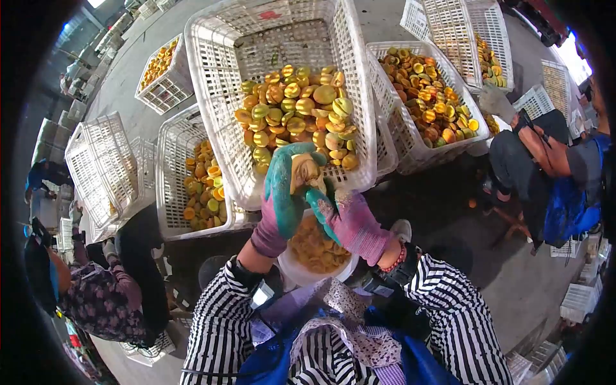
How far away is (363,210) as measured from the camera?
10.35 inches

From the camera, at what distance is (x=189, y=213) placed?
75.5 cm

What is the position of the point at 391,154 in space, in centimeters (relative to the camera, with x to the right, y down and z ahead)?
(21.7, -11.6, 54.2)

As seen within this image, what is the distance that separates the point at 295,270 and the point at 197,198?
1.750ft

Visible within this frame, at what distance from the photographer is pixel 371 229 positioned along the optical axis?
0.832ft

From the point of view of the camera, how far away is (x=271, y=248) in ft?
0.89

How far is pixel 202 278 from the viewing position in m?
0.35

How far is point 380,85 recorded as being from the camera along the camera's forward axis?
0.66m

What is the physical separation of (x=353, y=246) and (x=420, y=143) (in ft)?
1.50

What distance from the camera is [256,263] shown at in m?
0.28

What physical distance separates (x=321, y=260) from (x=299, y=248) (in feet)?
0.29

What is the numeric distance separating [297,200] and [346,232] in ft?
0.26

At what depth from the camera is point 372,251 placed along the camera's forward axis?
24.7cm

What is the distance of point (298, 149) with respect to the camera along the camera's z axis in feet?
0.82

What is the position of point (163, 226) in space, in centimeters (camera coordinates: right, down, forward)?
(-59.4, 12.3, 58.5)

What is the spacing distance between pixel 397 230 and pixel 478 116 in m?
0.59

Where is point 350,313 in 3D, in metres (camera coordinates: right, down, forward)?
(0.075, 0.266, 0.380)

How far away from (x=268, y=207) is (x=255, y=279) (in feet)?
0.42
